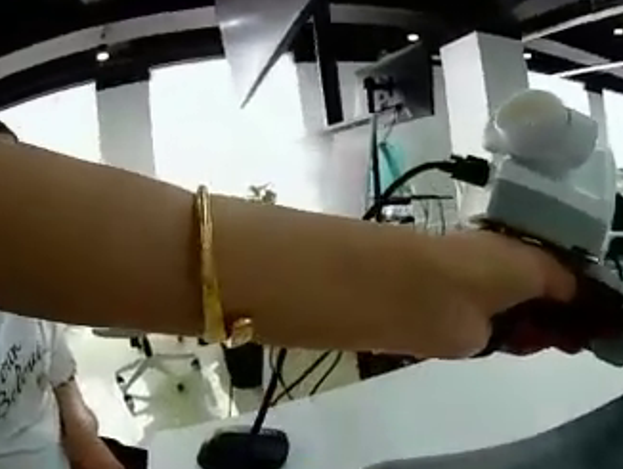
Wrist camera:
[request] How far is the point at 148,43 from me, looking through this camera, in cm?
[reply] 404.9
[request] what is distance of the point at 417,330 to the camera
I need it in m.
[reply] 0.154
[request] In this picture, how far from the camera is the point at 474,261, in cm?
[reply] 16.0
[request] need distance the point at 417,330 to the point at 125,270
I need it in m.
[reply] 0.114
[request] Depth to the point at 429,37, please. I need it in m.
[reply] 4.550
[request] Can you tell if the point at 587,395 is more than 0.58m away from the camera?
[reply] no
